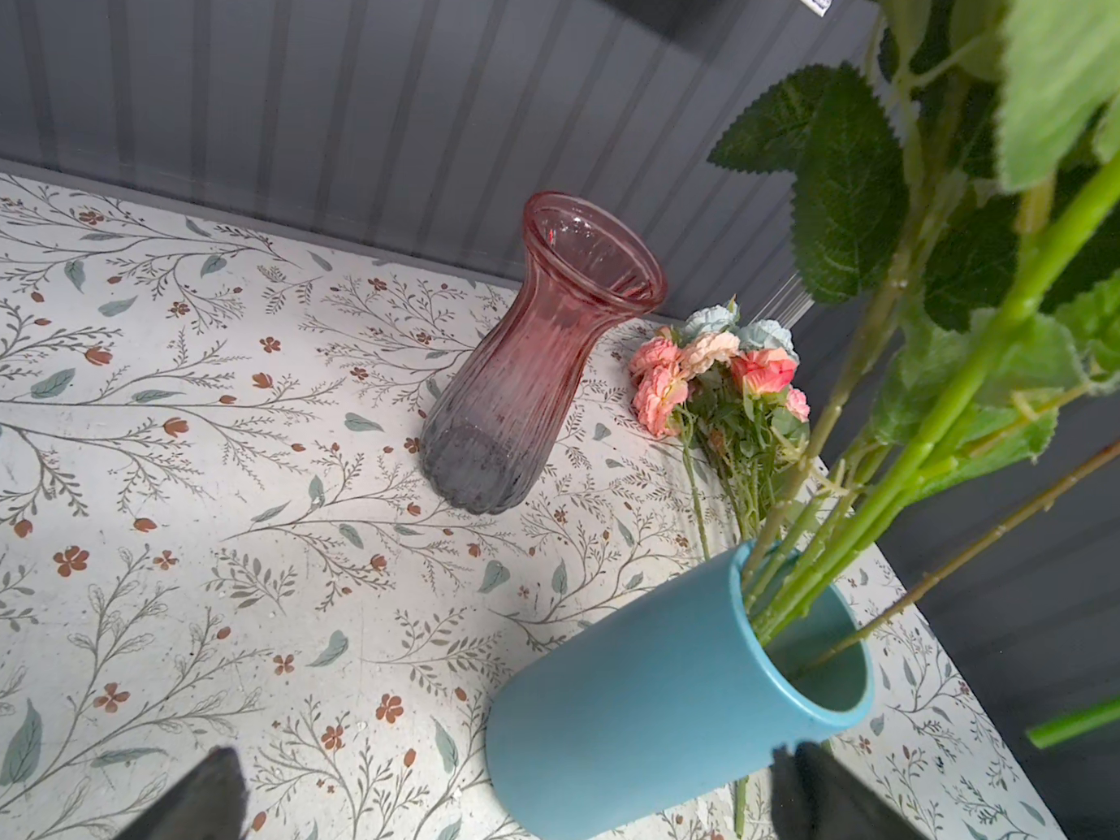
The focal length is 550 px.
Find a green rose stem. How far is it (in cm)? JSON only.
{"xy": [1051, 248], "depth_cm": 9.5}
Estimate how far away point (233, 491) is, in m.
0.37
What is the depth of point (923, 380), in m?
0.16
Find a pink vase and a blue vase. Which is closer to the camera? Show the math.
Pink vase: pixel (493, 451), depth ≈ 39.7 cm
Blue vase: pixel (655, 708), depth ≈ 22.8 cm
Compare the depths: 22.8 < 39.7
Closer: blue vase
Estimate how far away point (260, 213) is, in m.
0.57
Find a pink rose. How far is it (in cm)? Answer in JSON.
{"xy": [661, 390], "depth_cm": 59.6}
